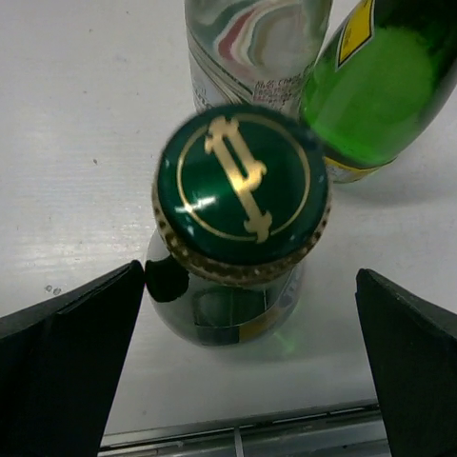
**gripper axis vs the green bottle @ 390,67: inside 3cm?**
no

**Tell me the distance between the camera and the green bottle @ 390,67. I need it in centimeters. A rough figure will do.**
15cm

